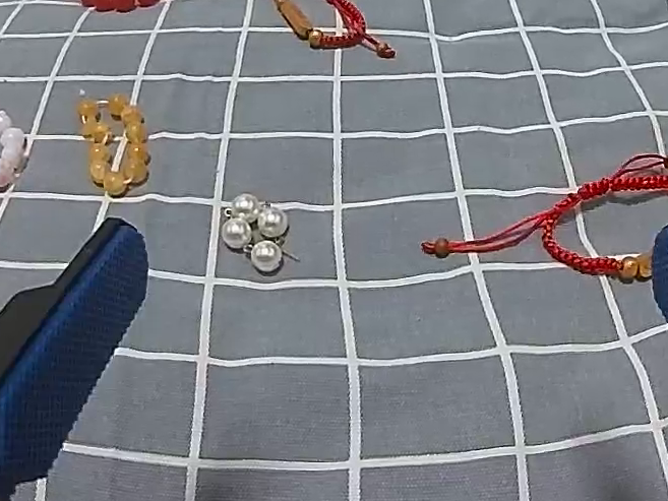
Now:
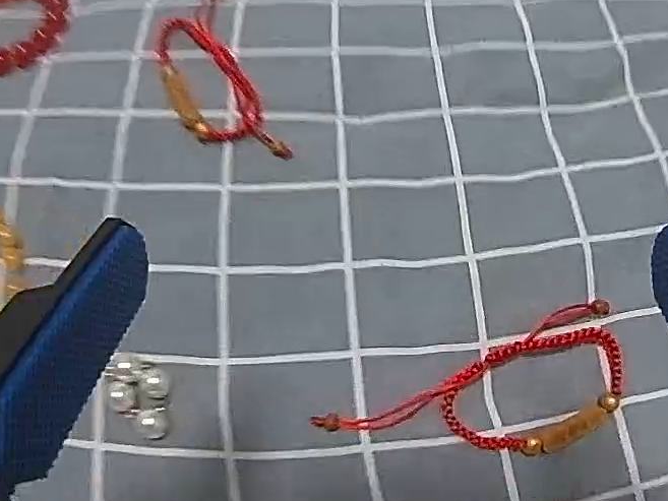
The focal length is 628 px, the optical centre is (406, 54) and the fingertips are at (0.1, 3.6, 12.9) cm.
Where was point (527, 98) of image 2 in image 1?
[588, 22]
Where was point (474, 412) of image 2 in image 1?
[570, 242]
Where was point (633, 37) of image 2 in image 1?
out of view
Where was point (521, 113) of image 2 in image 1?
[584, 32]
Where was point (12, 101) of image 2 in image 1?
[136, 25]
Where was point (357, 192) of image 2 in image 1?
[452, 81]
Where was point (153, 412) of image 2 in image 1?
[269, 245]
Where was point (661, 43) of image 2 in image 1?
out of view
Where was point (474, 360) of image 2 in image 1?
[566, 199]
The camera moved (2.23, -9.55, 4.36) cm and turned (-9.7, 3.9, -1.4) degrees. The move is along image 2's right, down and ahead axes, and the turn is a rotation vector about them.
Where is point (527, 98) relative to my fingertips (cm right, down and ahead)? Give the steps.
Match in image 1: (588, 22)
Lens distortion: small
With the camera's turn undone = (588, 22) rotated by (9.7, -3.9, 1.4) degrees = (548, -81)
Shift in y = -81 - 98 = -179 px
Pixels from centre = -81 - 54 = -135 px
Depth = (focal length * move down - pixels from centre * move ahead) / shift = (628 * (-9.55) - (-135) * 4.36) / (-179) = (-5997.4 - (-588.6)) / (-179) = -5408.8 / (-179) = 30.2 cm
Right of the camera = (x - centre x) * depth / focal length = (527 - 406) * 30.2 / 628 = 5.8 cm
Down from the camera = (y - centre y) * depth / focal length = (98 - 54) * 30.2 / 628 = 2.1 cm
From the fingertips = (right, down, depth) - fingertips = (5.8, 2.1, 30.2) - (0.1, 3.6, 12.9) = (5.7, -1.5, 17.3) cm
Would the fingertips close on that exact spot? no
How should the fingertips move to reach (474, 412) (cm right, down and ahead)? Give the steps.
Match in image 1: (570, 242)
Lens distortion: too large to triangulate
Depth ≈ 20.0 cm
Right of the camera ≈ 2.5 cm
Down from the camera ≈ 13.0 cm
From the fingertips = (right, down, depth) - fingertips = (2.5, 13.0, 20.0) - (0.1, 3.6, 12.9) = (2.4, 9.4, 7.1) cm
Would the fingertips close on that exact spot? no
